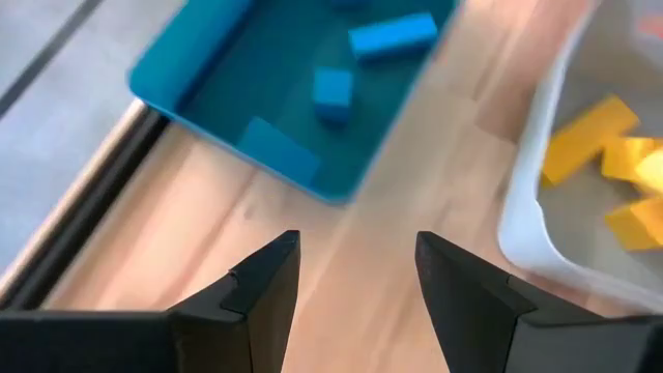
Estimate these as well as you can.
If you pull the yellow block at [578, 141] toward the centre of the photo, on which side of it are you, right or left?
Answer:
left
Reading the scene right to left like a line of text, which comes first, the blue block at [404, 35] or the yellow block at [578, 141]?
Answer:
the yellow block
